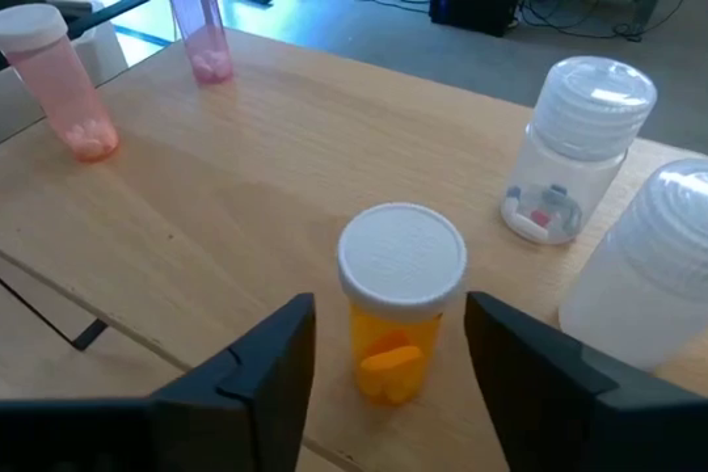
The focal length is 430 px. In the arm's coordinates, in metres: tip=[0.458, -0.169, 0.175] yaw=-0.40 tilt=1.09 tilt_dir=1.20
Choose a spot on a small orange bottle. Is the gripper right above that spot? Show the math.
Small orange bottle: at (397, 315)
Spot straight below the gripper: (398, 308)
Error right in the picture ≈ -0.002 m
Error up in the picture ≈ -0.016 m
Picture right, in the arm's axes = (cos(yaw), sin(yaw)) = (cos(-0.40), sin(-0.40)) = (0.921, -0.389)
Picture up, in the arm's axes = (-sin(yaw), cos(yaw)) = (0.389, 0.921)
Move = error right · picture right + error up · picture up = -0.002 · (0.921, -0.389) + (-0.016) · (0.389, 0.921) = (-0.008, -0.014) m
New position = tip + move = (0.458, -0.169) + (-0.008, -0.014) = (0.450, -0.183) m
Length of the move = √((-0.008)² + (-0.014)²) = 0.016 m
Lined up (within 0.02 m)? 0.016 < 0.02, so yes
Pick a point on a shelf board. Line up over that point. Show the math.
Shelf board: at (192, 197)
Spot straight below the gripper: (398, 308)
Error right in the picture ≈ -0.083 m
Error up in the picture ≈ 0.075 m
Picture right, in the arm's axes = (cos(yaw), sin(yaw)) = (cos(-0.40), sin(-0.40)) = (0.921, -0.389)
Picture up, in the arm's axes = (-sin(yaw), cos(yaw)) = (0.389, 0.921)
Move = error right · picture right + error up · picture up = -0.083 · (0.921, -0.389) + 0.075 · (0.389, 0.921) = (-0.047, 0.101) m
New position = tip + move = (0.458, -0.169) + (-0.047, 0.101) = (0.411, -0.068) m
Length of the move = √((-0.047)² + 0.101²) = 0.111 m
Lined up before the move (within 0.02 m)? 0.111 ≥ 0.02, so no
